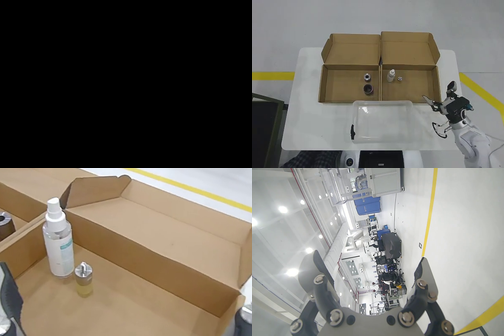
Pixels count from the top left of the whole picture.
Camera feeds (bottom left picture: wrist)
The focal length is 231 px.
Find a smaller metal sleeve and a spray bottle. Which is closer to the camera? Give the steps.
Smaller metal sleeve: at (1, 225), depth ≈ 38.8 cm
Spray bottle: at (57, 243), depth ≈ 33.6 cm
Depths: 33.6 < 38.8
Closer to the camera: spray bottle
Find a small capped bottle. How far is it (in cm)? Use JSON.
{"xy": [84, 282], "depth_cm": 34.3}
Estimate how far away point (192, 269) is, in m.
0.336
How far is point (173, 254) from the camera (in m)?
0.362
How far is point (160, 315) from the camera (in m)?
0.354
